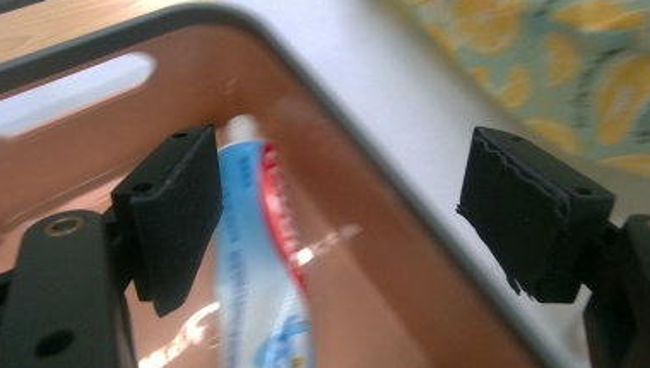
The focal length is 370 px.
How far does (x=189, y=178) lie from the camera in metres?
0.087

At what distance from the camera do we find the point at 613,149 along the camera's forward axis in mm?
226

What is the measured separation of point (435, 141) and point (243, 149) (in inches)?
5.16

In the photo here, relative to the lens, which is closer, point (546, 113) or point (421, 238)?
point (421, 238)

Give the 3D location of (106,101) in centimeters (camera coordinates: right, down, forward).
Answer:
(-12.0, -4.5, 20.1)

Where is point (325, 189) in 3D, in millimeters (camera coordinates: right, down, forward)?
(0, 3, 207)

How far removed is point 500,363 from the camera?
0.145 meters

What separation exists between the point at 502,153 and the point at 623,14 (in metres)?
0.176

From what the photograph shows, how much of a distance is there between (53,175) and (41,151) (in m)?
0.021

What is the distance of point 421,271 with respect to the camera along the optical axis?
162mm

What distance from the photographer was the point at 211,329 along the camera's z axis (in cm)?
19.8

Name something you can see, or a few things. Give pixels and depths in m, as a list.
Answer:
- toothpaste tube (255, 269): 0.182 m

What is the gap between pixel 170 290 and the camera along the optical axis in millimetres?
83

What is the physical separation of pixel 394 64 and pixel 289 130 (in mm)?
119

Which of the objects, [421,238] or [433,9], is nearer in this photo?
[421,238]

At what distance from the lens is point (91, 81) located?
274 mm

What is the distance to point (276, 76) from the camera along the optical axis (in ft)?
0.639
